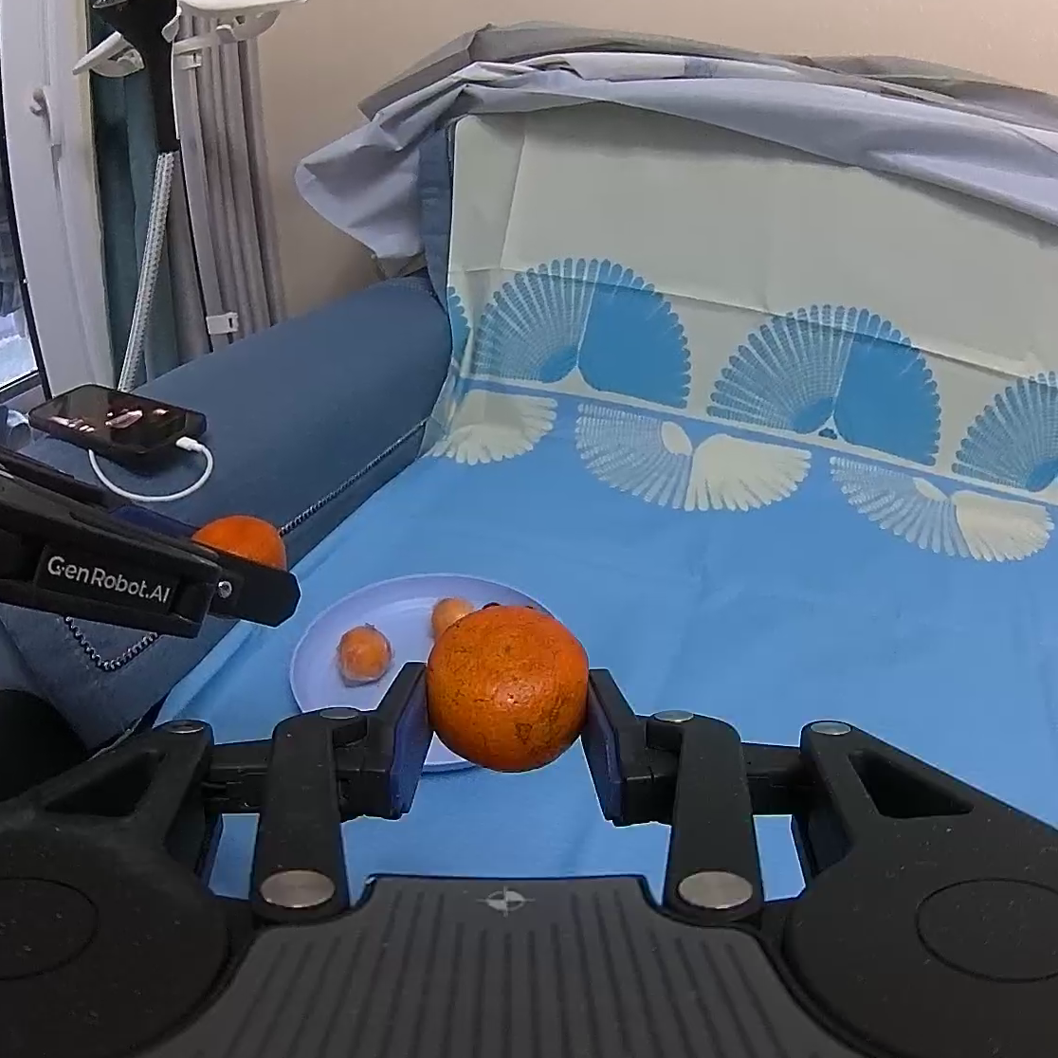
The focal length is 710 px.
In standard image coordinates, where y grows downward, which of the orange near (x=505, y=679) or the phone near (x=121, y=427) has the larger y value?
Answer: the orange
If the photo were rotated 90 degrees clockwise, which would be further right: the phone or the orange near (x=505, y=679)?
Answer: the phone
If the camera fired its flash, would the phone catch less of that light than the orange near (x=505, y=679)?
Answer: yes
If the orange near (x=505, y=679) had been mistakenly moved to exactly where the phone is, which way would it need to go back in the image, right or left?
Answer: right
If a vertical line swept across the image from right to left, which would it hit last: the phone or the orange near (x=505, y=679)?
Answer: the phone
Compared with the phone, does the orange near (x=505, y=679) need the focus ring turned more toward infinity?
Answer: no
